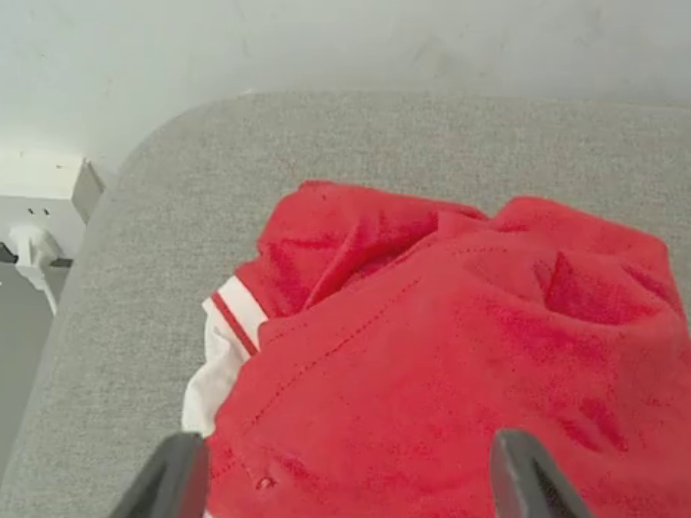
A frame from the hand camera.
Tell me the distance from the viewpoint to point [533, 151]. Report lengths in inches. Its depth is about 13.5 inches.
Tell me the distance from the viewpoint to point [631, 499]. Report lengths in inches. Its depth is about 6.6 inches.
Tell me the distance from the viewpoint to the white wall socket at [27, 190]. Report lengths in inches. Its depth is about 25.7 inches.
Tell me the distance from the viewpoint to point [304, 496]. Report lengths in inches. Its depth is about 7.4 inches.
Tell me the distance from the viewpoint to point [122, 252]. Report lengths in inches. Its depth is about 13.5 inches.
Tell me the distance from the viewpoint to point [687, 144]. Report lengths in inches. Its depth is about 13.5 inches.
